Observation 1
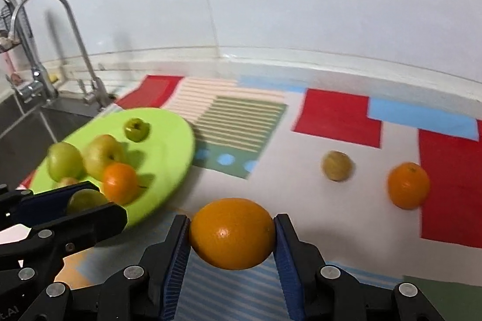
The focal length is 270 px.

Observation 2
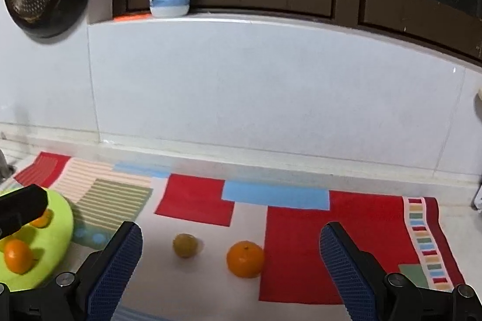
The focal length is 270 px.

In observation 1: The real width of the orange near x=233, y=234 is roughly 1.4 in.
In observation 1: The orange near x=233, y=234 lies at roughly 4.0 in from the camera.
